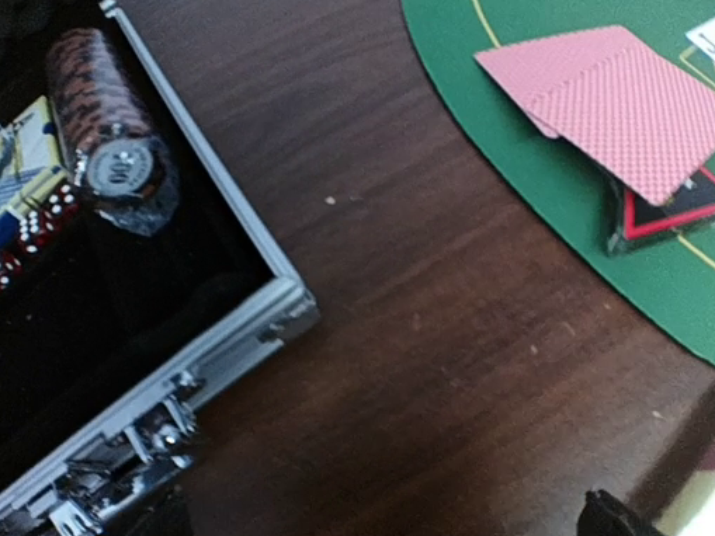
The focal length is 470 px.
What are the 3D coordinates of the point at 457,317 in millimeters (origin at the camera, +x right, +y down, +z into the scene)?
(33, 16, 152)

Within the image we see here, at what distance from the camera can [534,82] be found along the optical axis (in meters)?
0.177

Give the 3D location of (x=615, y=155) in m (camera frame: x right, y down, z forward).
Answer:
(0.092, -0.041, 0.148)

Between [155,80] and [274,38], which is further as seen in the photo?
[274,38]

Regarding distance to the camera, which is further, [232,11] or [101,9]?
[232,11]

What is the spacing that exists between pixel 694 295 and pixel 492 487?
0.325 feet

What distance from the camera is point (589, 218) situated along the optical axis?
6.16 inches

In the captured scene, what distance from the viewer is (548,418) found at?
5.32 inches

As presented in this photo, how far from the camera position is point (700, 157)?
0.464 ft

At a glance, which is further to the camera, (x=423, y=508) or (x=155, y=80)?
(x=155, y=80)

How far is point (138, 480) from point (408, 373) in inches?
3.83

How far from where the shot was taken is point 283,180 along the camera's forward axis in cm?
18.3

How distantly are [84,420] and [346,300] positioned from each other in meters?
0.092

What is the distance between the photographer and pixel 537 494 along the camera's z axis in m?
0.126

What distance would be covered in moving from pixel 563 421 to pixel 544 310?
0.123 ft

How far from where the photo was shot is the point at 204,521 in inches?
5.37

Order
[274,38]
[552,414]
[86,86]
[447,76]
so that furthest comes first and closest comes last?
1. [274,38]
2. [447,76]
3. [86,86]
4. [552,414]

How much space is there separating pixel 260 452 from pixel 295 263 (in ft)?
0.220

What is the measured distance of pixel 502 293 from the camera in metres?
0.153

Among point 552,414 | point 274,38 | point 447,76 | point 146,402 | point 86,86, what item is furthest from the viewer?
point 274,38

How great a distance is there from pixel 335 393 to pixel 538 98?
0.134 meters

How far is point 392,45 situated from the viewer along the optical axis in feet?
0.677

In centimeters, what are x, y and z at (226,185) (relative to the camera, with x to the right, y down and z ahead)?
(-3.9, -2.5, 13.8)
